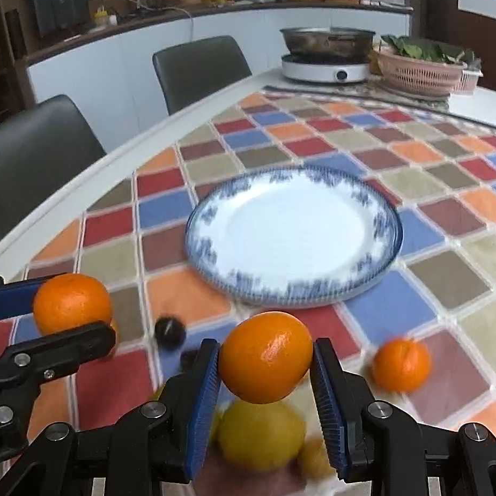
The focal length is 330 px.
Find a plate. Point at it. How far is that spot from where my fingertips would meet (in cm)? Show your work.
Where the fingertips would meet: pixel (268, 350), depth ~ 12.9 cm
Plate: pixel (303, 236), depth ~ 32.3 cm
Forward = object depth - fingertip depth = 32.3 - 12.9 = 19.4 cm
Right of the fingertips ~ 3.6 cm
Down from the fingertips ~ -5.8 cm
Distance = sqrt(forward**2 + right**2 + down**2) = sqrt(19.4**2 + 3.6**2 + (-5.8)**2) = 20.6 cm
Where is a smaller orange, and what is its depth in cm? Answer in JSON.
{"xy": [65, 302], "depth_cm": 12.2}
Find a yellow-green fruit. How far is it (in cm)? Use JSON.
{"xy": [259, 437], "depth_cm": 15.3}
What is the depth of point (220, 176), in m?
0.433
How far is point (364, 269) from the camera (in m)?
0.273
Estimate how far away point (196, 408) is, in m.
0.079
